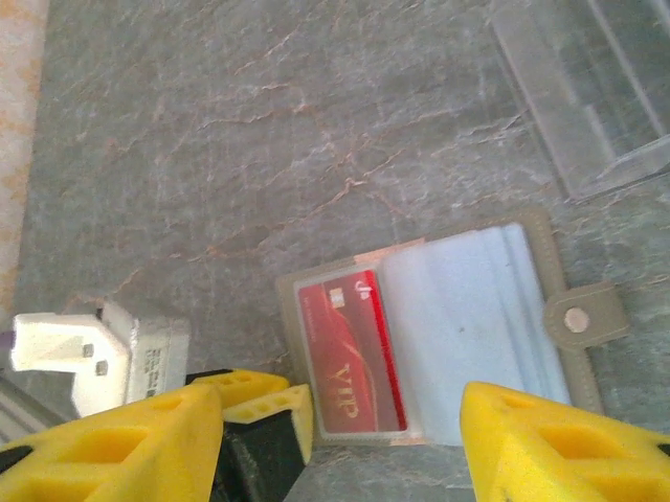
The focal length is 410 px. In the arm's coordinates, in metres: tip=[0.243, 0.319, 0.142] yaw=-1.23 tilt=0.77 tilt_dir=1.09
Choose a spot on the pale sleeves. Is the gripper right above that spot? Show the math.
Pale sleeves: pixel (461, 314)
Spot straight below the gripper: (484, 338)
Offset right in the image ≈ -0.011 m
Offset up in the image ≈ 0.011 m
Image right, in the arm's axes = (cos(yaw), sin(yaw)) = (cos(-1.23), sin(-1.23)) = (0.334, -0.942)
Image up, in the arm's axes = (-sin(yaw), cos(yaw)) = (0.942, 0.334)
Move = offset right · image right + offset up · image up = -0.011 · (0.334, -0.942) + 0.011 · (0.942, 0.334) = (0.007, 0.014) m
Goal = tip + move = (0.243, 0.319) + (0.007, 0.014) = (0.250, 0.333) m
Distance to move = √(0.007² + 0.014²) = 0.016 m
Lined up (within 0.02 m)? 0.016 < 0.02, so yes
